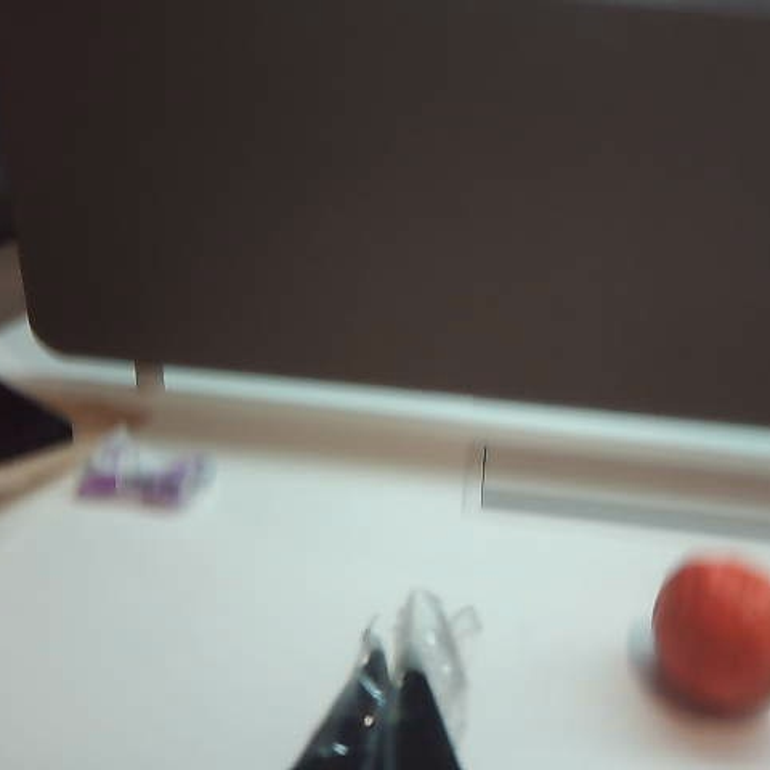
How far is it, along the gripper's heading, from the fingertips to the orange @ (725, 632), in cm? ~18.9 centimeters
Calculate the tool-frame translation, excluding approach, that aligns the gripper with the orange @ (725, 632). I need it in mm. right 136 millimeters, down 197 millimeters
